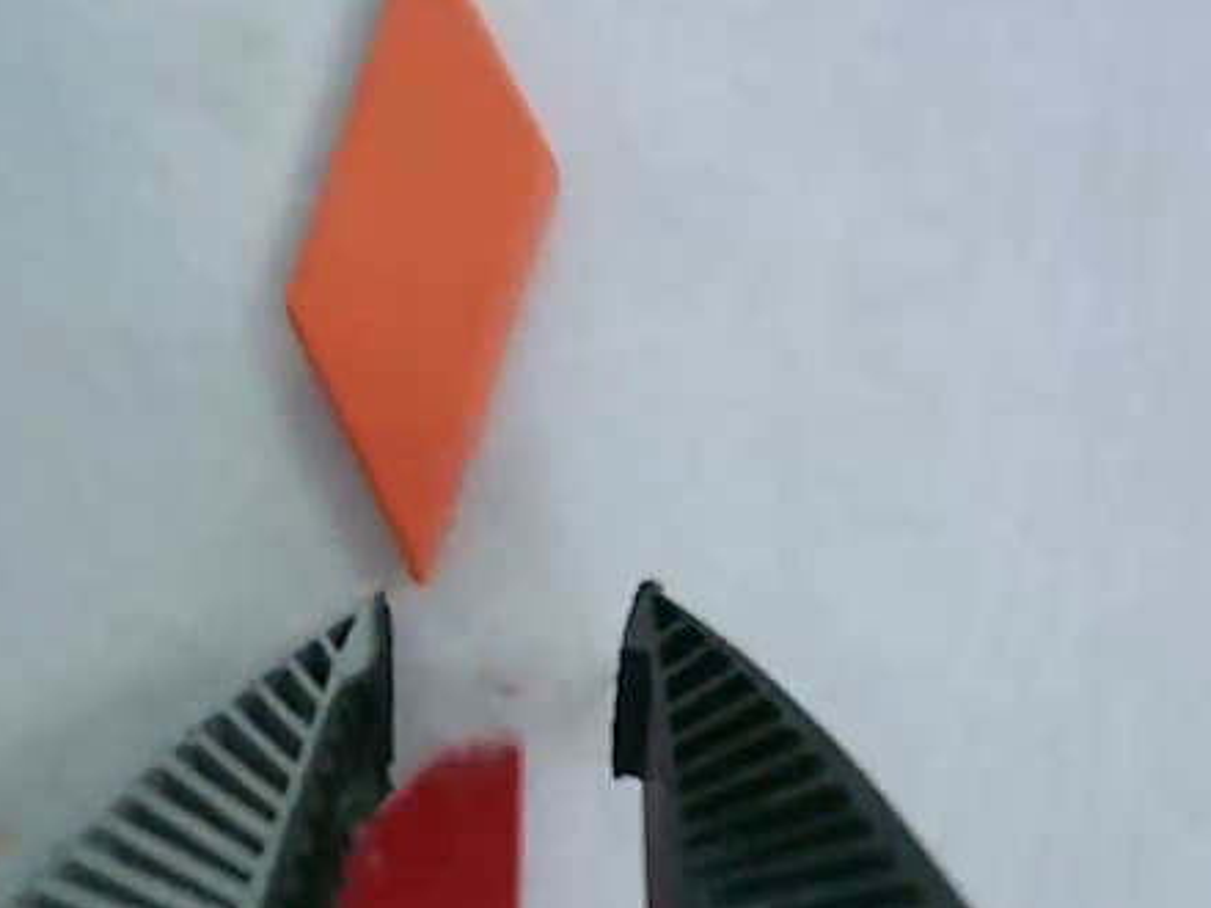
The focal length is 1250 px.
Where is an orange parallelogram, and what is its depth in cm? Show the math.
Location: (422, 238)
Edges: (311, 213), (528, 284)
Size in the image = √((528 - 311)² + (284 - 213)²) = 228 px
Real size ≈ 2.8 cm
Distance from the camera = focal length × real size / size in the image = 1250 × 2.8 / 228 = 15.4 cm
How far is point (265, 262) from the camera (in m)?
0.15
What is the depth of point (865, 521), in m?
0.15
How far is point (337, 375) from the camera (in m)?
0.15
